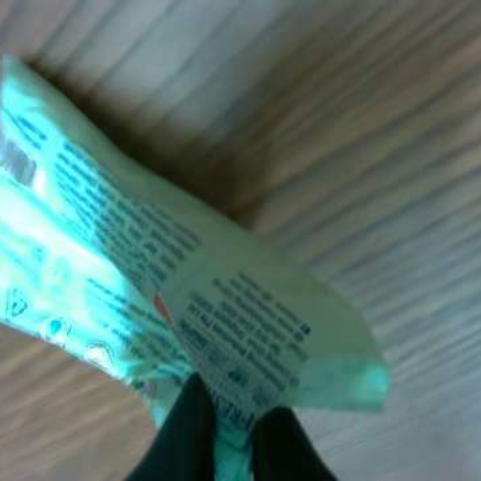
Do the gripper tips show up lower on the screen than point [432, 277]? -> yes
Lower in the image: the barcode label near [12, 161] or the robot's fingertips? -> the robot's fingertips
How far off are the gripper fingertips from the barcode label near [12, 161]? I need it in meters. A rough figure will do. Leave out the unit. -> 0.09
